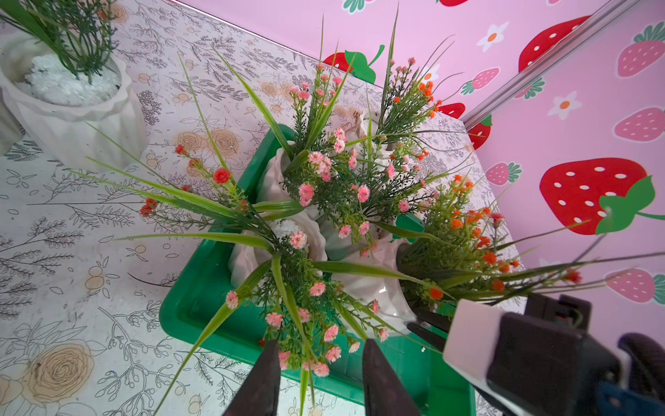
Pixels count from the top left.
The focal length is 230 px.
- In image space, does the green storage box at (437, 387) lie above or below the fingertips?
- The green storage box at (437, 387) appears below the fingertips in the image.
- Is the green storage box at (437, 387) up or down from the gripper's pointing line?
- For pointing at the green storage box at (437, 387), the required vertical shift in the gripper frame is down.
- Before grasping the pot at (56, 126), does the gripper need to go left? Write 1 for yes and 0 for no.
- 1
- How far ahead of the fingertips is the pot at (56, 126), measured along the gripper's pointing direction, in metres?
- Around 0.133 m forward.
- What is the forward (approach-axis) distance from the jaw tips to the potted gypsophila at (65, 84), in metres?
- About 0.166 m.
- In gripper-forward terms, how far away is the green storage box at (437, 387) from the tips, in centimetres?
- Approximately 12.2 cm.
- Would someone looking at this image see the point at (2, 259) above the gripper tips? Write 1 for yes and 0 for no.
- 1.
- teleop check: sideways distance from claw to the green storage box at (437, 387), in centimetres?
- Should be 15.6 cm to the right.
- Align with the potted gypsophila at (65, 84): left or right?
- Left for the potted gypsophila at (65, 84).
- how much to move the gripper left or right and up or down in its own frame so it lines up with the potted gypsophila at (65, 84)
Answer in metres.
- Go 0.224 m to the left and 0.093 m up.
